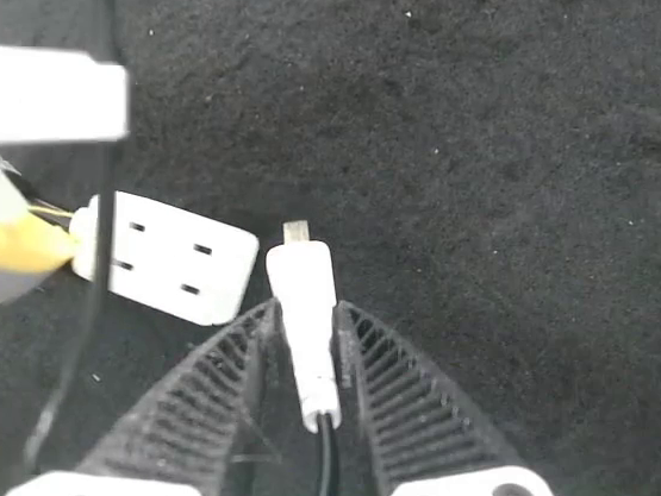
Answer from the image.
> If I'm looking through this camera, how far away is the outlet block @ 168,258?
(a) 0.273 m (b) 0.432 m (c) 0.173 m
c
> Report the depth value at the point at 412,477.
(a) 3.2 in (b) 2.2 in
a
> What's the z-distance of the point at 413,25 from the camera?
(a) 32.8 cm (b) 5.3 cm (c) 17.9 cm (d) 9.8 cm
c
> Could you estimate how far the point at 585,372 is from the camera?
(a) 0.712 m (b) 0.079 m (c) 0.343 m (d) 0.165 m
d
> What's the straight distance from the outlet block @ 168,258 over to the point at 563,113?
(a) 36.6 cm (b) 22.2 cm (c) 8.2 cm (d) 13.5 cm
d
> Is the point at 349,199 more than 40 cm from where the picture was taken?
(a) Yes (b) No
b
